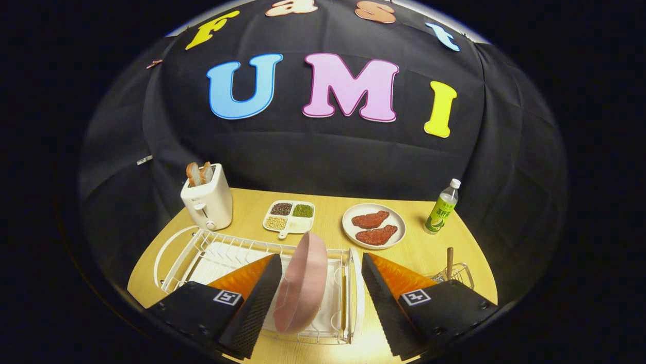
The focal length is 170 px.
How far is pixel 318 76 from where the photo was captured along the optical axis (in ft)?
1.564

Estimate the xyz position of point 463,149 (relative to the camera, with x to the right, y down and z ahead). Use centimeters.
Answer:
(70.8, -19.9, 62.1)

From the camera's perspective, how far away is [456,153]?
633 mm

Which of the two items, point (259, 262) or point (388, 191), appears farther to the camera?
point (388, 191)

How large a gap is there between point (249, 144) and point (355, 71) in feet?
1.665

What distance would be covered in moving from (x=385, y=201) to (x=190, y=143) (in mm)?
901

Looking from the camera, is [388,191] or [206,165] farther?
[388,191]

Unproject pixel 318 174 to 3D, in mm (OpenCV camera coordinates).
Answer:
(-20, -35, 680)

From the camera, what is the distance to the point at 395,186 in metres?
0.715

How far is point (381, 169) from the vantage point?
2.199 feet

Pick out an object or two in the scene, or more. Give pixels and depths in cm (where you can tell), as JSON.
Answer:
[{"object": "basket", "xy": [463, 272]}, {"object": "dish rack", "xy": [197, 249], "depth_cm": 35.8}]

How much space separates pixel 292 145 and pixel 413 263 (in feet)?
1.962

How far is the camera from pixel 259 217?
51.8cm

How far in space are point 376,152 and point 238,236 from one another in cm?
59.5

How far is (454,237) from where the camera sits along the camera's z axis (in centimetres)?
41.6

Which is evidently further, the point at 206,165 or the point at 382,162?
the point at 382,162

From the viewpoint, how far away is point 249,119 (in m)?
0.551

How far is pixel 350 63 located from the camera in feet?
1.472
